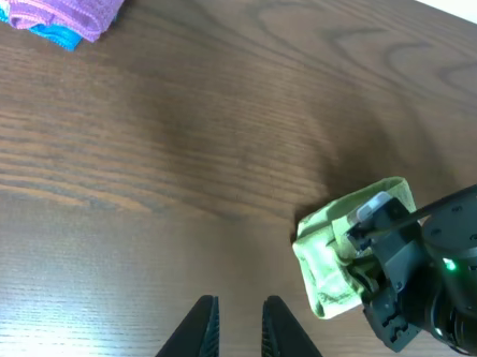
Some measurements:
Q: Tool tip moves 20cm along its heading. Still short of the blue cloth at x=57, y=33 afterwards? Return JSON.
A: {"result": true}
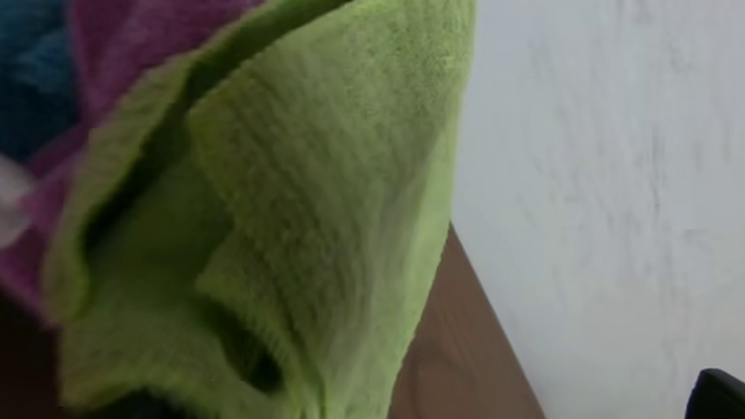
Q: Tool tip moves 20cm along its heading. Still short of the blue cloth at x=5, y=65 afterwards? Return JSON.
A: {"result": false}
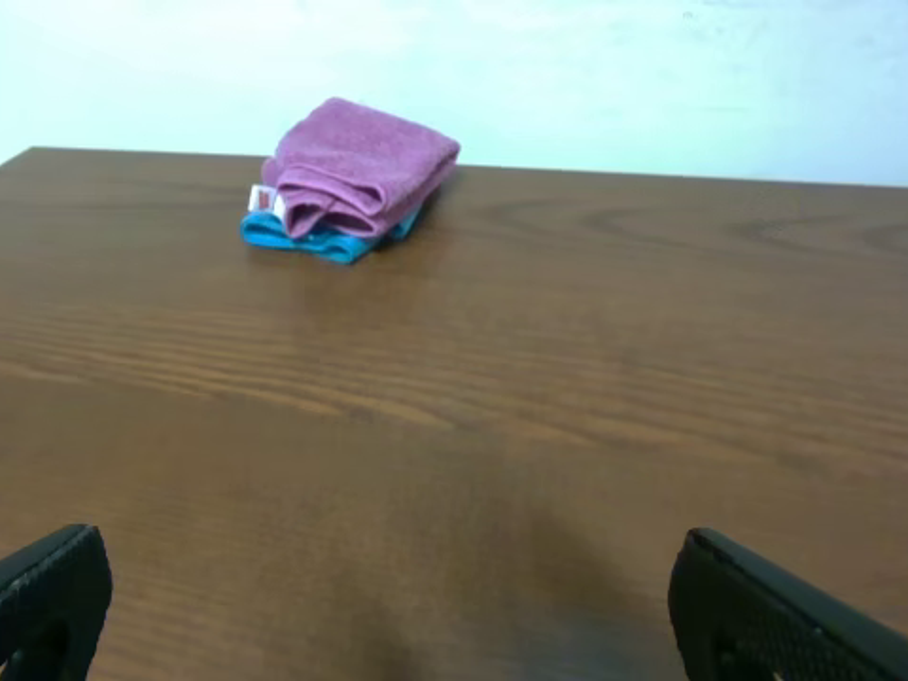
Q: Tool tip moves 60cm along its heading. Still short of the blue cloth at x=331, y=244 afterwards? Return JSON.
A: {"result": false}
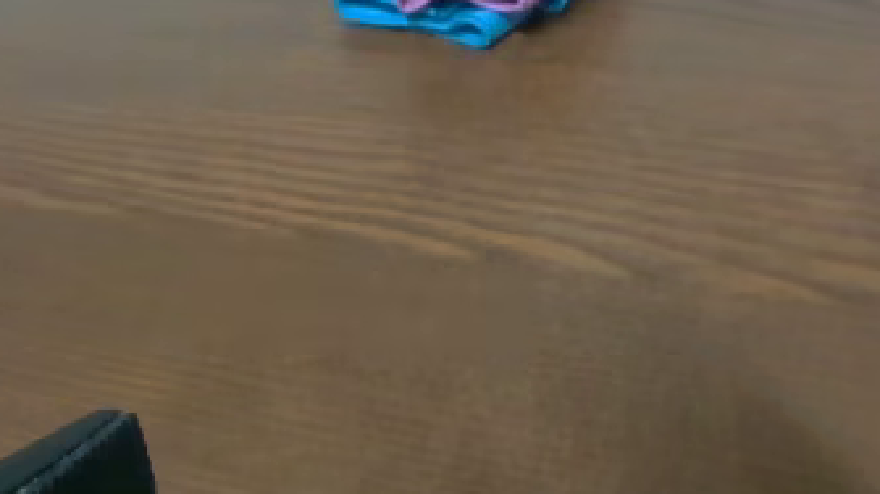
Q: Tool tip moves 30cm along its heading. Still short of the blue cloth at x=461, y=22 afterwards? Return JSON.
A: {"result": true}
